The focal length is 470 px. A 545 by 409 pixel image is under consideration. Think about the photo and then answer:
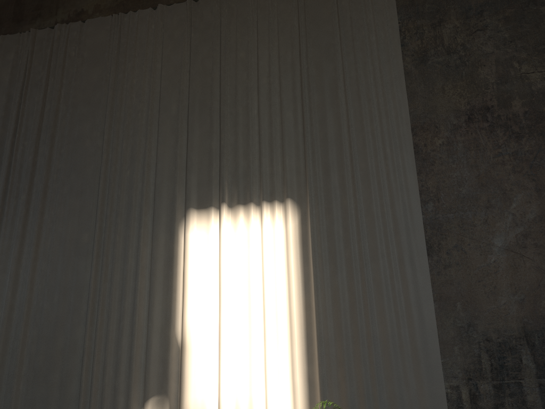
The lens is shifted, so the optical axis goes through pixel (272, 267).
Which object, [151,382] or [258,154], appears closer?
[151,382]

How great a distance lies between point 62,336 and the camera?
7290 mm

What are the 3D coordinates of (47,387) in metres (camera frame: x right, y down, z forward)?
(-3.40, 1.81, 7.07)

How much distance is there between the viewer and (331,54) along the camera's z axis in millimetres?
7773

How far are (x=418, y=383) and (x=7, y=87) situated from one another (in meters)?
9.02

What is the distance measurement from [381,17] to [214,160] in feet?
12.1

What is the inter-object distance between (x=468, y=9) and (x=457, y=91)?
5.13 ft

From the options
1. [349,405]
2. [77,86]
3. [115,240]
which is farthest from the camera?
[77,86]

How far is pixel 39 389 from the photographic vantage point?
7.11 metres

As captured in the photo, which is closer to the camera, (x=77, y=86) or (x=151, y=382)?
(x=151, y=382)

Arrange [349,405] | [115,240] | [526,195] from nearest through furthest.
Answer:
[349,405], [526,195], [115,240]

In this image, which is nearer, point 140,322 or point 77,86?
point 140,322

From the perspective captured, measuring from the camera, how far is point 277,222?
711cm

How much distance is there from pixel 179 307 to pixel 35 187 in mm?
3598

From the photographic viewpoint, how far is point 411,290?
643 cm

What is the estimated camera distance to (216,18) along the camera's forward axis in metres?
8.46

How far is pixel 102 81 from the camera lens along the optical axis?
857cm

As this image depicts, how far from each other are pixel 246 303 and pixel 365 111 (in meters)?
3.54

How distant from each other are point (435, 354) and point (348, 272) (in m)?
1.59

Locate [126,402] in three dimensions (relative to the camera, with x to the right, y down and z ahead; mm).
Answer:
(-2118, 1950, 6781)

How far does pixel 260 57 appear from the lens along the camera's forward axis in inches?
315

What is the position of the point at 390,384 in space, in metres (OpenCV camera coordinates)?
(1.56, 1.53, 6.17)

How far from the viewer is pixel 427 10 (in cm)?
785
